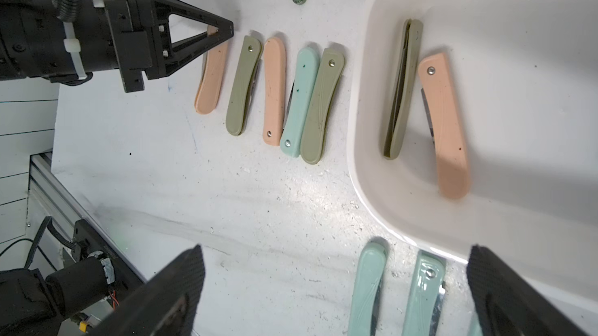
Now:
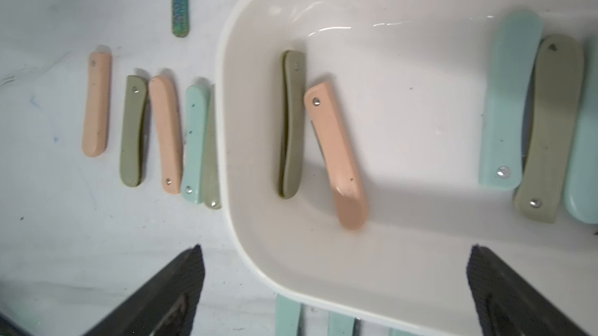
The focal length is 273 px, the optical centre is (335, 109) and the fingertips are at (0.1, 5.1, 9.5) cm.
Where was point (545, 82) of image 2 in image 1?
out of view
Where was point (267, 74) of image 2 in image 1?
[390, 39]
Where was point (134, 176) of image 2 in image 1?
[238, 126]
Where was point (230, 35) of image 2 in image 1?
out of view
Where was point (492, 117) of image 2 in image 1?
out of view
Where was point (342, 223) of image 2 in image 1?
[442, 191]
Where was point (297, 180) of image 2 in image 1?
[399, 145]
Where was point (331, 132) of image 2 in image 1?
[443, 102]
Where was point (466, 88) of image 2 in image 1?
out of view
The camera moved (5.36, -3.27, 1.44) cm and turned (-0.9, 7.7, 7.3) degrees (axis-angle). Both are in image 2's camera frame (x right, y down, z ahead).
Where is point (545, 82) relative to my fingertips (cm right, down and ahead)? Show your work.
Match in image 1: out of view, so can't triangulate
Depth ≈ 15.7 cm
Right of the camera = (x - centre x) * depth / focal length = (545 - 335) * 15.7 / 273 = 12.1 cm
Down from the camera = (y - centre y) * depth / focal length = (82 - 109) * 15.7 / 273 = -1.6 cm
Offset = (right, down, depth) - fingertips = (12.1, -1.6, 15.7) - (0.1, 5.1, 9.5) = (12.0, -6.7, 6.2) cm
Is that point where the fingertips would close? no
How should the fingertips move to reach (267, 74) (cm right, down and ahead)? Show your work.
Match in image 1: (390, 39)
Lens distortion: small
Corrected for the turn = (390, 39) rotated by (0.9, -7.7, -7.3) degrees = (343, 32)
Disparity in x = 343 - 267 = 76 px
Pixels from centre = 343 - 335 = 8 px
Depth = (focal length * move right - pixels from centre * move ahead) / disparity = (273 * 5.36 - 8 * 1.44) / 76 = (1463.28 - 11.52) / 76 = 1451.76 / 76 = 19.1 cm
Right of the camera ≈ -4.7 cm
Down from the camera ≈ -2.3 cm
Offset = (right, down, depth) - fingertips = (-4.7, -2.3, 19.1) - (0.1, 5.1, 9.5) = (-4.8, -7.4, 9.6) cm
Is that point where the fingertips would close? no
